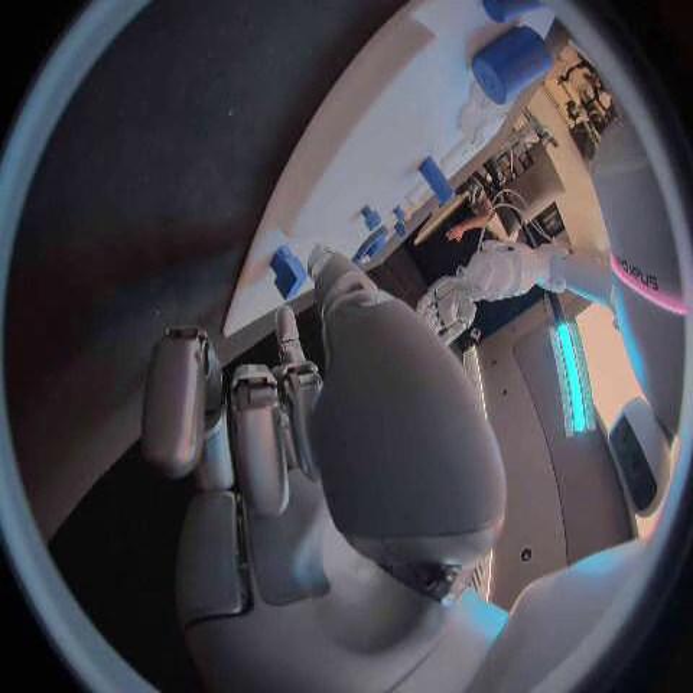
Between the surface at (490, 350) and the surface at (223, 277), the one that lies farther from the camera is the surface at (490, 350).
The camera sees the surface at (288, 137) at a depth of 7 cm.
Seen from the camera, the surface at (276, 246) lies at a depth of 12 cm.
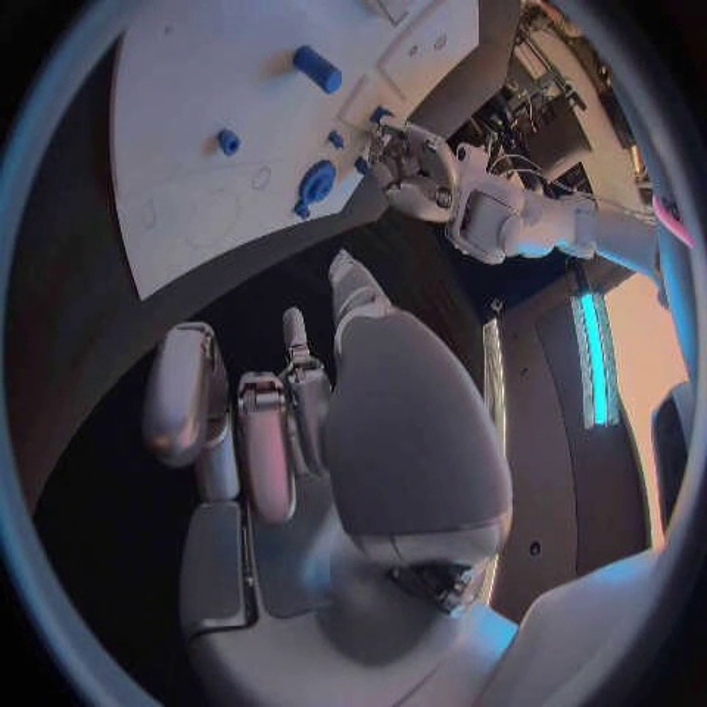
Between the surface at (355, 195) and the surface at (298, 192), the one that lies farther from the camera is the surface at (355, 195).
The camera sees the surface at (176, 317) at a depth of 21 cm.
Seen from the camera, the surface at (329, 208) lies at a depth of 35 cm.
